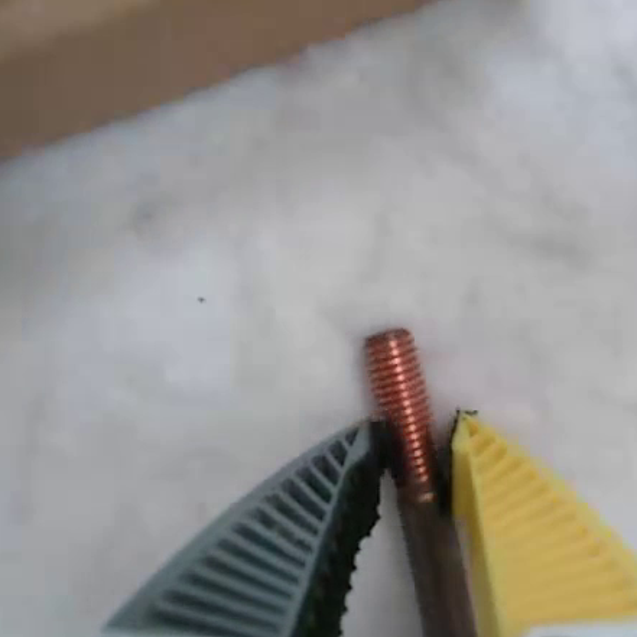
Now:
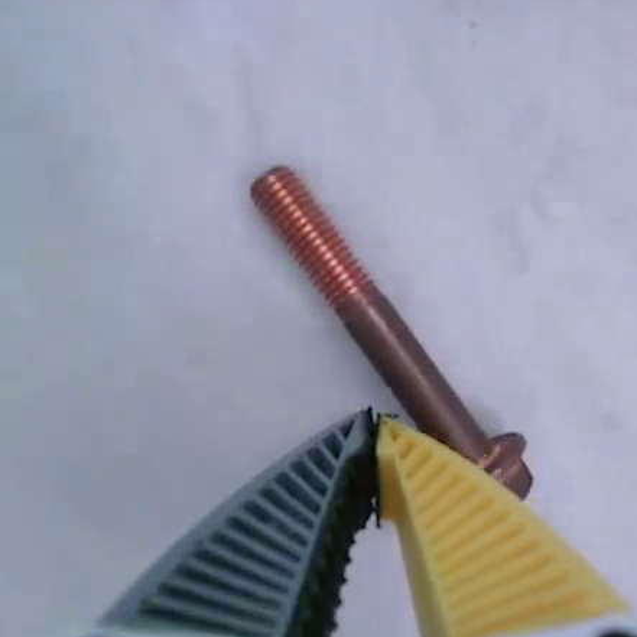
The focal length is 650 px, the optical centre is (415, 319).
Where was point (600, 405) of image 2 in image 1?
out of view
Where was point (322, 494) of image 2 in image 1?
on the gripper
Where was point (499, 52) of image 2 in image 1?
out of view
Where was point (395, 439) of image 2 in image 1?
moved
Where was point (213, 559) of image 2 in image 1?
on the gripper
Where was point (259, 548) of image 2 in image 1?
on the gripper
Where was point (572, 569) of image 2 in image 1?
moved
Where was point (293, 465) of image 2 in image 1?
on the gripper
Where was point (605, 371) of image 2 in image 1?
out of view
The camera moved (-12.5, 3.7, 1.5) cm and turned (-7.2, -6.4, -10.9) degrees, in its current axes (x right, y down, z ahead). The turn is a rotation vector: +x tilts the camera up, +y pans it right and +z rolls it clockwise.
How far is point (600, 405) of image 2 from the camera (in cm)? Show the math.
Match in image 1: out of view, so can't triangulate
Depth by eye ≈ 12.9 cm
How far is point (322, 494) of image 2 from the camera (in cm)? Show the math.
Match in image 1: it moves with the camera, so can't triangulate
Depth by eye ≈ 10.4 cm
